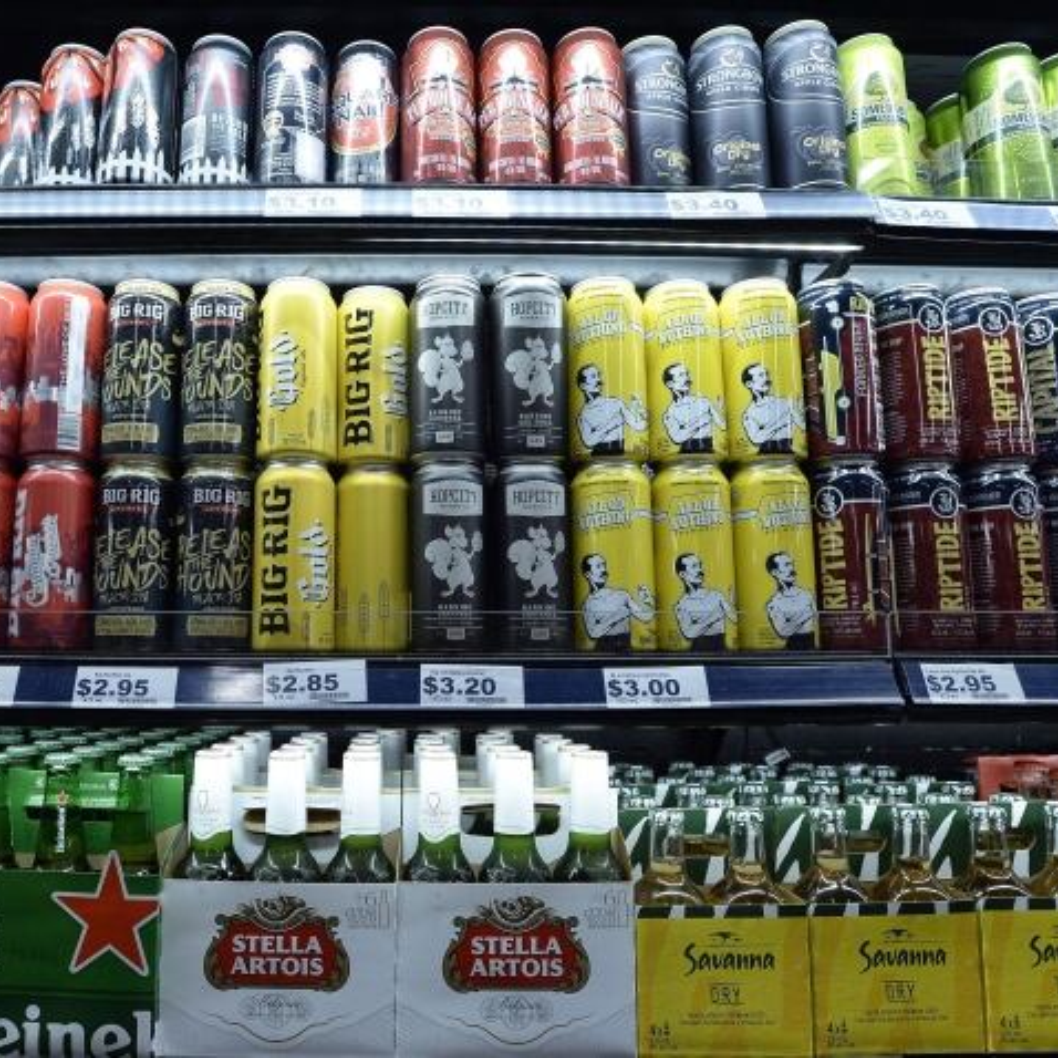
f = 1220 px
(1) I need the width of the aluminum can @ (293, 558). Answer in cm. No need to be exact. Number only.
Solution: 7
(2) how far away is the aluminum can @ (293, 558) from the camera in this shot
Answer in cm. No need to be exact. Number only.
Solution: 105
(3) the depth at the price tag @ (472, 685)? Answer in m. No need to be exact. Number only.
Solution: 1.00
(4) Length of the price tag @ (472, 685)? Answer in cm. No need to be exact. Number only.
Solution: 9
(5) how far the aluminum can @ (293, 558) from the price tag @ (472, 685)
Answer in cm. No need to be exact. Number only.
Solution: 19
